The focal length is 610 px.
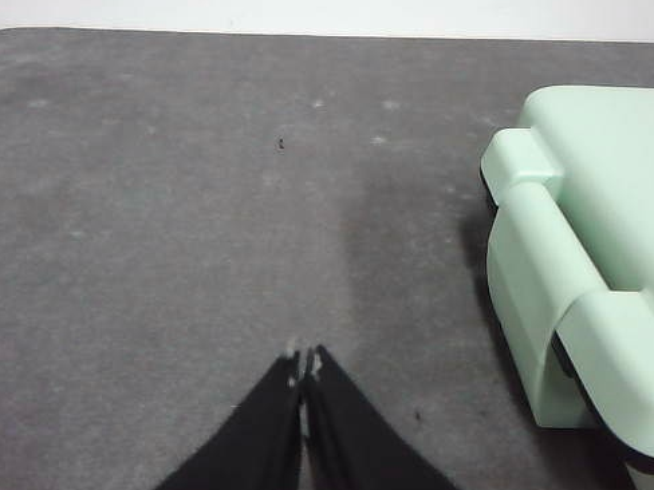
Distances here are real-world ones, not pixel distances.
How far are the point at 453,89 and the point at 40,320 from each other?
411 millimetres

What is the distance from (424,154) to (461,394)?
0.225 meters

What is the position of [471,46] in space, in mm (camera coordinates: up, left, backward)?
(217, -157, -663)

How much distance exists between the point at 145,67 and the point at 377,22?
0.261m

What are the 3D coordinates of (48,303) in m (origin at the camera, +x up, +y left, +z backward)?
(-0.029, 0.139, -0.301)

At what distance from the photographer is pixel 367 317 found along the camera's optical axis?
305 mm

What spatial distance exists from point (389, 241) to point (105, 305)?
0.161 meters

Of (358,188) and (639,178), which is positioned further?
(358,188)

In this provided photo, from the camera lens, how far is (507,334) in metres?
0.275

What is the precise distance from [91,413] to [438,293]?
0.578ft

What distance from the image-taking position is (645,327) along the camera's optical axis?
0.631ft

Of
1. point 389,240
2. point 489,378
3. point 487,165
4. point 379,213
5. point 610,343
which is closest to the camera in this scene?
point 610,343

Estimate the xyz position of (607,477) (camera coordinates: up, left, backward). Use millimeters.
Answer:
(-88, -106, -239)

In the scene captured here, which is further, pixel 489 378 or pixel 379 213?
pixel 379 213

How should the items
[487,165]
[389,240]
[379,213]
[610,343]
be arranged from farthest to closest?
[379,213] > [389,240] > [487,165] > [610,343]

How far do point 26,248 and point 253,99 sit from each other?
24.9 cm

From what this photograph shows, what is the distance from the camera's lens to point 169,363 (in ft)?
0.896

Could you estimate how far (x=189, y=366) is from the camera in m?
0.273

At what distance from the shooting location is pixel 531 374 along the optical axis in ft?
0.800

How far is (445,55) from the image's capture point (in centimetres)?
63.5

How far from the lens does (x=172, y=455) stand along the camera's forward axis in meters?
0.236

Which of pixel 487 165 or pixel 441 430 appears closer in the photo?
pixel 441 430

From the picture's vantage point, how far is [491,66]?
61.1 cm
